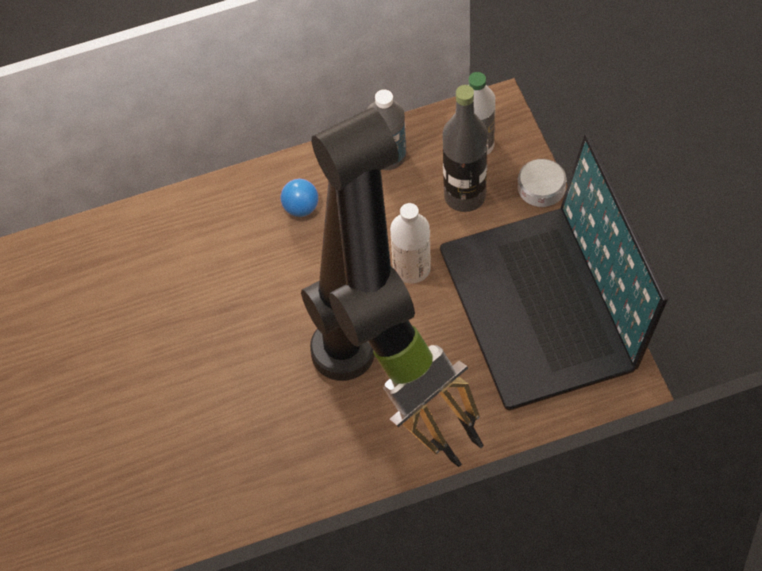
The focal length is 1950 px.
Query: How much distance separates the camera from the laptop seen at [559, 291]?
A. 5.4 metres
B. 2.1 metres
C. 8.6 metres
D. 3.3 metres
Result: D. 3.3 metres
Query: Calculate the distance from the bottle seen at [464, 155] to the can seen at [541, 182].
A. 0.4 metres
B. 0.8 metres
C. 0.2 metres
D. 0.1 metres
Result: C. 0.2 metres
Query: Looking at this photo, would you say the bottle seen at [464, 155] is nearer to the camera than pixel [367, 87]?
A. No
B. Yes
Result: B. Yes
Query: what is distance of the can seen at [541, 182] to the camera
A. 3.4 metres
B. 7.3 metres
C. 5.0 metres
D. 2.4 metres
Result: A. 3.4 metres
